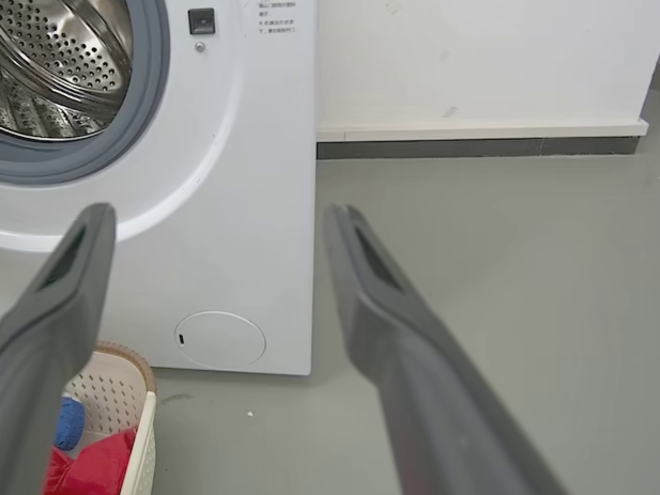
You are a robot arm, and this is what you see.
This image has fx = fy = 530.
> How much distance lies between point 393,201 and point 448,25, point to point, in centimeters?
34.6
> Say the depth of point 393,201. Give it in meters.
1.072
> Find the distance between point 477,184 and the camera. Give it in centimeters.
112.1
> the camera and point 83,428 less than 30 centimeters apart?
No
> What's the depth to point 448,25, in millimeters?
1015
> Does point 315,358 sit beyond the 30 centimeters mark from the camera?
Yes
